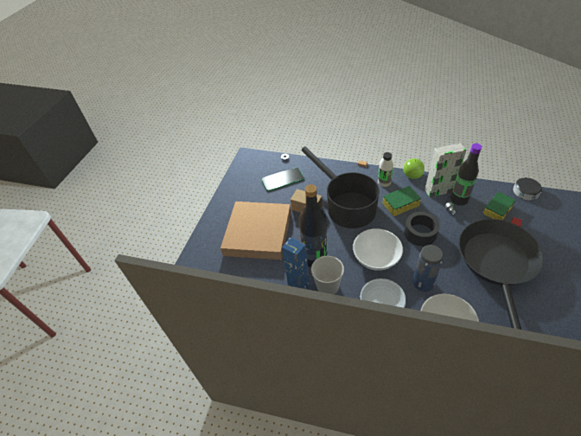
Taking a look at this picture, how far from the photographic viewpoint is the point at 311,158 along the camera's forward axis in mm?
1404

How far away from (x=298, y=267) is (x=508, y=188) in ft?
2.78

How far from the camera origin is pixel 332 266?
1.17 meters

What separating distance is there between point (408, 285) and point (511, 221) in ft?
1.41

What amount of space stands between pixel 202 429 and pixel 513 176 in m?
2.29

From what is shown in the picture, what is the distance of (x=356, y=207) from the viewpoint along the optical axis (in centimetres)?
138.1

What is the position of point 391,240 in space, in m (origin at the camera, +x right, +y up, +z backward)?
(0.312, -0.070, -1.241)

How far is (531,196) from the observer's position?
1323 millimetres

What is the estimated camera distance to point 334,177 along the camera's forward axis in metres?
1.35

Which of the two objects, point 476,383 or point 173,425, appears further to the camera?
point 173,425

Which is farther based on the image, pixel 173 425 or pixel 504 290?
pixel 173 425

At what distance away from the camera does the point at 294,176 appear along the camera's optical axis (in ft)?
4.93

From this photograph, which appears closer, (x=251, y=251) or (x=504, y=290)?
(x=504, y=290)

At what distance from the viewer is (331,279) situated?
120.0 cm

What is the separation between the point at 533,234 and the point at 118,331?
1882mm

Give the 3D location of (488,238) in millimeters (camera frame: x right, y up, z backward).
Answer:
(624, -64, -1249)

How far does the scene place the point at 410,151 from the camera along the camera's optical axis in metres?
2.79
